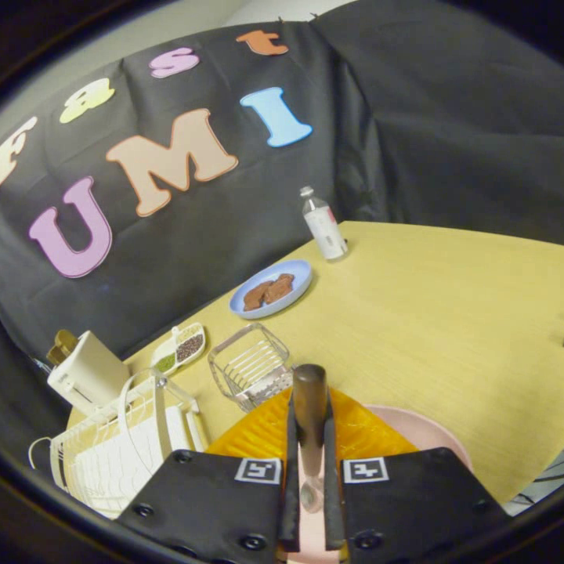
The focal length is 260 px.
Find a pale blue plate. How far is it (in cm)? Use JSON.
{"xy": [294, 267], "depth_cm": 63.3}
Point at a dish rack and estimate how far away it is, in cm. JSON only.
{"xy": [251, 374], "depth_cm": 35.9}
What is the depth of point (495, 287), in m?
0.306
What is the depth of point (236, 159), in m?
0.732
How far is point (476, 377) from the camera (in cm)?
20.4
